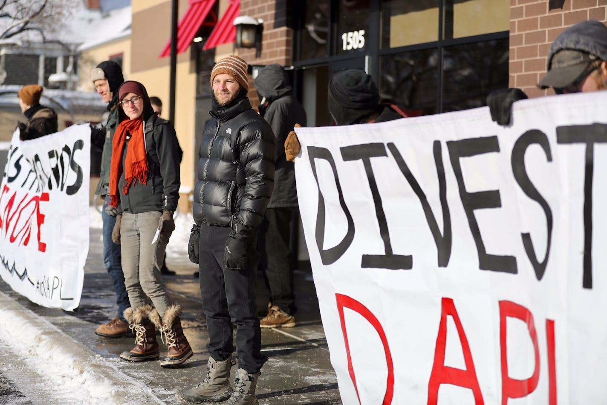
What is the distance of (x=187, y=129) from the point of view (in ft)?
54.6

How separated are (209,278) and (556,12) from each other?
360cm

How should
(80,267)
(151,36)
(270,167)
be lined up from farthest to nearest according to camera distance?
(151,36) → (80,267) → (270,167)

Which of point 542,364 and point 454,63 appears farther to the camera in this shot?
point 454,63

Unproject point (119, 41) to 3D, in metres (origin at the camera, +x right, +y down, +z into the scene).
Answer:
(-7.56, -6.62, 30.97)

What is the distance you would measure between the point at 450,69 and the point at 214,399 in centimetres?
741

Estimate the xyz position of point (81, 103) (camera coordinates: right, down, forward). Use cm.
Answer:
(-792, -353, 2684)

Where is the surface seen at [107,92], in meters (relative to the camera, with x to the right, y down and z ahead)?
(-1.51, -0.85, 5.80)

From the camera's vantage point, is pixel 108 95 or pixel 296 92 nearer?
pixel 108 95

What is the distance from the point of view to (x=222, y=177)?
4133mm

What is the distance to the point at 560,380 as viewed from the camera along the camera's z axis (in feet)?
8.52

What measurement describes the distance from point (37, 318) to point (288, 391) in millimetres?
2969

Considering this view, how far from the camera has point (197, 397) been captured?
419 centimetres

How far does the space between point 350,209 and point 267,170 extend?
658 millimetres

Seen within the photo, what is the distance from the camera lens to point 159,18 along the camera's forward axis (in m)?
18.0

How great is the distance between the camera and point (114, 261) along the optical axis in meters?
5.64

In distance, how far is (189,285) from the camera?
331 inches

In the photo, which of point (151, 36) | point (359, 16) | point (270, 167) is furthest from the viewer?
point (151, 36)

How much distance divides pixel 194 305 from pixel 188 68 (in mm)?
9878

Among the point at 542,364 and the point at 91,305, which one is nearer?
the point at 542,364

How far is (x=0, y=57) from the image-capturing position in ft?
141

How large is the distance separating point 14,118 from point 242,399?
21.2 metres

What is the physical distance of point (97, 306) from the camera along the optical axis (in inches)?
278
